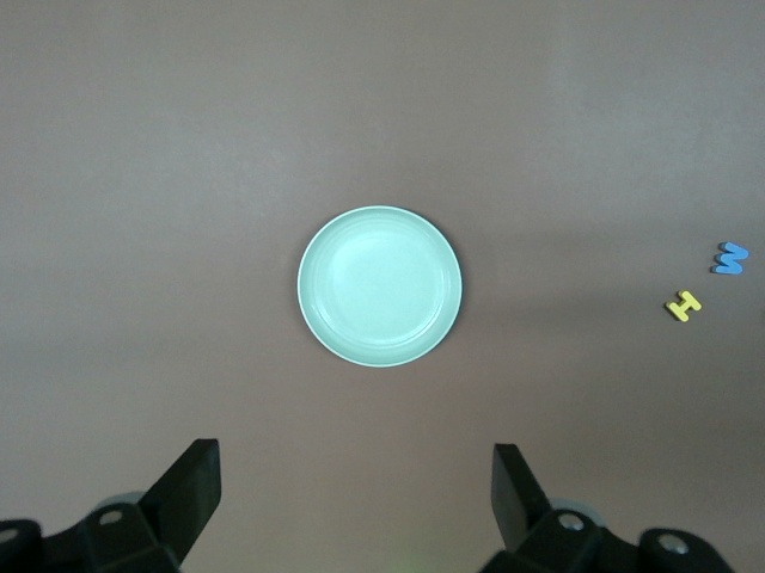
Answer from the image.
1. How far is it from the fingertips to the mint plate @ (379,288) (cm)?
42.7 centimetres.
